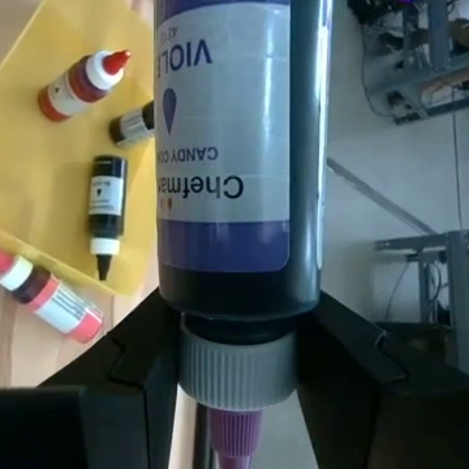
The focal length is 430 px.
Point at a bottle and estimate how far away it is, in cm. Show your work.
Position in the image: (86, 84)
Edges: (73, 65), (98, 99)
Apparent span = sqrt((98 - 73)^2 + (99 - 65)^2) = 42 px
Physical span: about 3.3 cm
Depth = focal length * physical span / apparent span = 430 * 3.3 / 42 = 33.8 cm
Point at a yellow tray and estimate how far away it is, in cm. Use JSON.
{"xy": [8, 180], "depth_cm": 37.2}
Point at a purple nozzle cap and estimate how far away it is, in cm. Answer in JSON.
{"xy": [233, 425], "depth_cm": 8.6}
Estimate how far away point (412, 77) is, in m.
3.04
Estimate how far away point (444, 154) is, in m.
4.25
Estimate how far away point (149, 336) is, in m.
0.07
